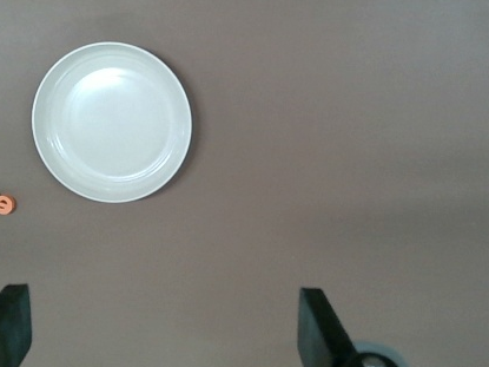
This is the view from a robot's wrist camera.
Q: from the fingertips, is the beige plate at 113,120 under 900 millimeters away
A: yep
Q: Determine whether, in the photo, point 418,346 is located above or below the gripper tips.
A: below
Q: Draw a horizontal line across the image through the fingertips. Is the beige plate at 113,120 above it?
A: yep
